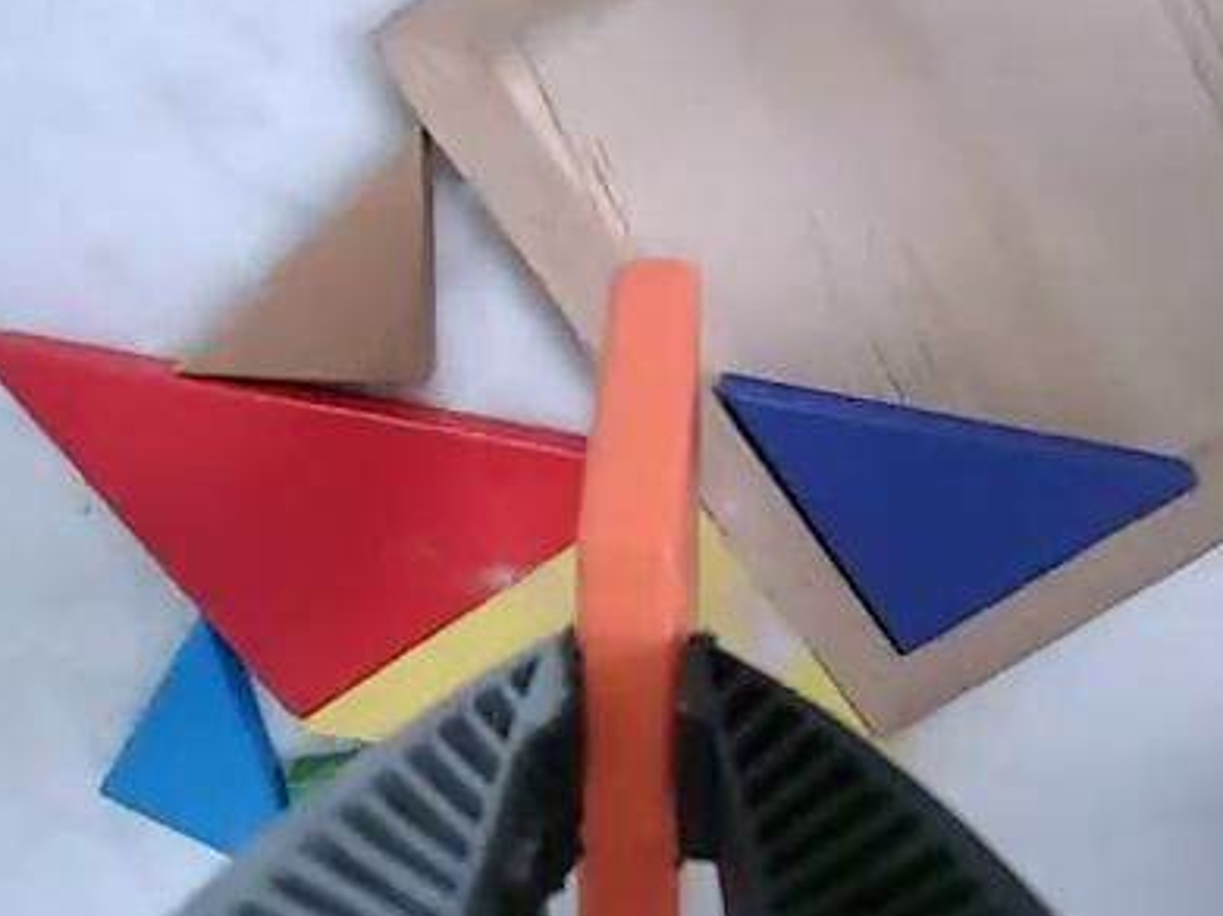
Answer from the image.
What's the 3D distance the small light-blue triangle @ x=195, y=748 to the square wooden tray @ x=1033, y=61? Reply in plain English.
Somewhere around 0.156 m.
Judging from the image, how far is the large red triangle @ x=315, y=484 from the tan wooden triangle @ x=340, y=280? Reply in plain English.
They're about 0.029 m apart.
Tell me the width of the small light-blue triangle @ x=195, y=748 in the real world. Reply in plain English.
That'd be about 0.024 m.
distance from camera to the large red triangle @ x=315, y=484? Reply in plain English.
Roughly 0.199 m.
